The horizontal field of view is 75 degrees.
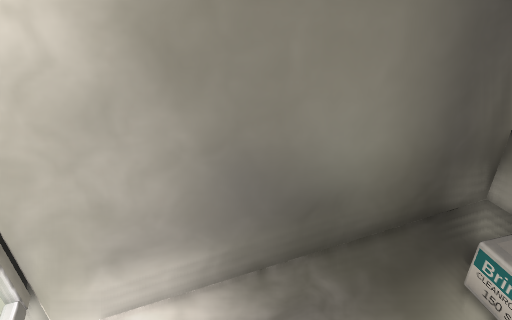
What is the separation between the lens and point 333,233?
47.9cm

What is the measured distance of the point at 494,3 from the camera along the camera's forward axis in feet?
1.268

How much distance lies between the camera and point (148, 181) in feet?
1.124

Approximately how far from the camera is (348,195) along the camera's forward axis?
1.485 feet

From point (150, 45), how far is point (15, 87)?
110mm

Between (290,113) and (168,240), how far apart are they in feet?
0.657

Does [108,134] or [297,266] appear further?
[297,266]

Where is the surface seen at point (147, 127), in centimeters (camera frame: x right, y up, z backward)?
(-10.3, 3.1, -31.6)

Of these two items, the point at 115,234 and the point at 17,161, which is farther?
the point at 115,234

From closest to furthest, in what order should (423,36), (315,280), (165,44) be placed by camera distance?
(165,44) → (423,36) → (315,280)

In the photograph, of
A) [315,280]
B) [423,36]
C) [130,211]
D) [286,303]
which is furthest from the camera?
[315,280]

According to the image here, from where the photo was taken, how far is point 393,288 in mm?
425

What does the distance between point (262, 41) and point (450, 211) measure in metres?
0.436

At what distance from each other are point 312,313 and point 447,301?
6.49 inches

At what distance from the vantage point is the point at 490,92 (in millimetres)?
453

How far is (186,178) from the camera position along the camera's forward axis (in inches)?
14.02

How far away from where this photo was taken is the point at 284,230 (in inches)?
17.41

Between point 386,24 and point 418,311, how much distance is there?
329mm

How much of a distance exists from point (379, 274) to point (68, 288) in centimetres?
37.9

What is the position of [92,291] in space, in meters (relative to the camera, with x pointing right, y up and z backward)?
(-0.187, -0.150, -0.383)

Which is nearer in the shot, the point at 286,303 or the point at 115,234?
the point at 115,234

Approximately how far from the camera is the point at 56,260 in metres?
0.349

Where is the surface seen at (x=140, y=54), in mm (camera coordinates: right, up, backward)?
(-98, 90, -285)
